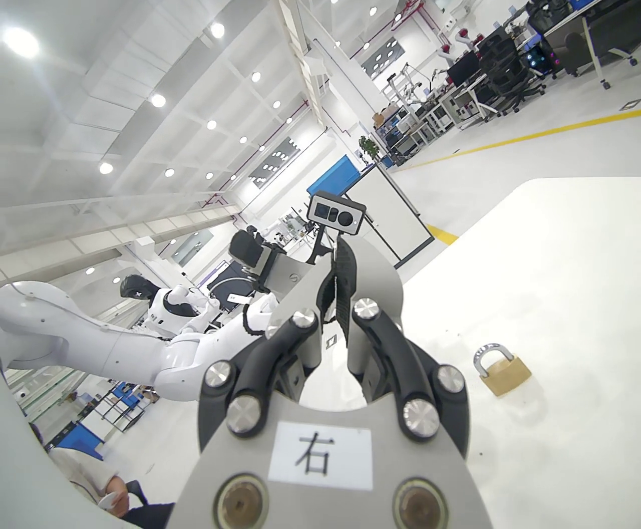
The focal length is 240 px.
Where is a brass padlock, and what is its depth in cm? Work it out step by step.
Pixel: (508, 373)
Edges: (482, 380), (513, 355)
Apparent size = √((513 - 482)² + (380 - 355)²) = 40 px
Actual size ≈ 4.1 cm
Distance = focal length × actual size / apparent size = 240 × 4.1 / 40 = 24.6 cm
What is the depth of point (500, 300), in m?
0.337
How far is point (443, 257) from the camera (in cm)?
52.9
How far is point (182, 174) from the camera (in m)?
4.909
